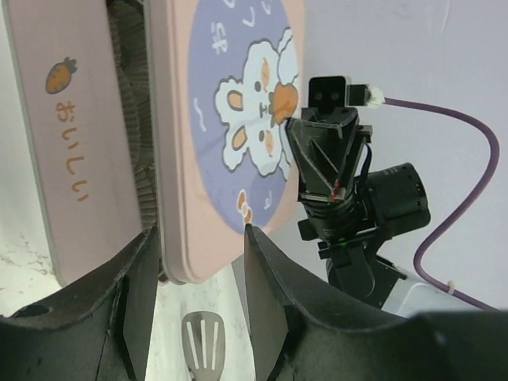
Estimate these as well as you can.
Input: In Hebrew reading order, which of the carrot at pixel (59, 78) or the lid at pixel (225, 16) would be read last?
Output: the carrot
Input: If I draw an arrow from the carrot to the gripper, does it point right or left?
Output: right
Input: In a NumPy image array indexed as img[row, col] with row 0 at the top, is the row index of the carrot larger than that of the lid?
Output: yes
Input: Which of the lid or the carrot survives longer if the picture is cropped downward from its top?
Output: the carrot
